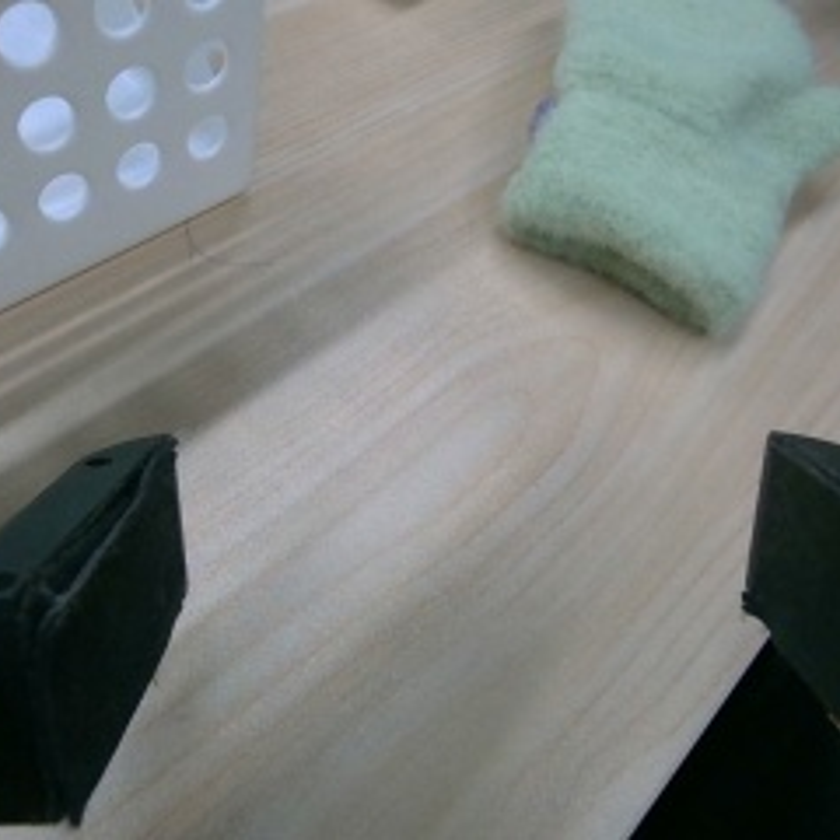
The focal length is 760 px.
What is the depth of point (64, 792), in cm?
6.6
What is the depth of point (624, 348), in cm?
16.9
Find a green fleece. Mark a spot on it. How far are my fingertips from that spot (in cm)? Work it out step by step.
Where the fingertips would meet: at (474, 470), depth ≈ 11.4 cm
Green fleece: at (691, 127), depth ≈ 18.7 cm
Ahead = object depth - fingertip depth = 18.7 - 11.4 = 7.3 cm
Right of the fingertips ≈ 6.0 cm
Down from the fingertips ≈ -8.0 cm
Total distance = √(ahead² + right² + down²) = √(7.3² + 6.0² + (-8.0)²) = 12.4 cm
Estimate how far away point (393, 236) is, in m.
0.172
